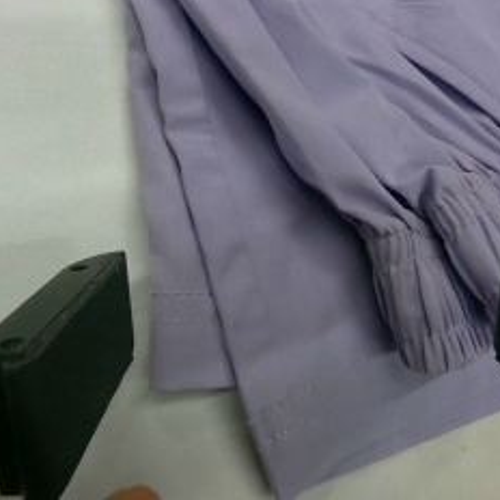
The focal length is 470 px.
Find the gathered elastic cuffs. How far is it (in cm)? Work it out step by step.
Location: (468, 296)
Edges: (402, 233), (455, 367)
Span in the image = √((455 - 402)² + (367 - 233)²) = 144 px
Physical span ≈ 3.6 cm
Distance = focal length × physical span / span in the image = 470 × 3.6 / 144 = 11.8 cm
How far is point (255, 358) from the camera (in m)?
0.114
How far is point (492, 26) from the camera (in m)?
0.168
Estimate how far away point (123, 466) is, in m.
0.102
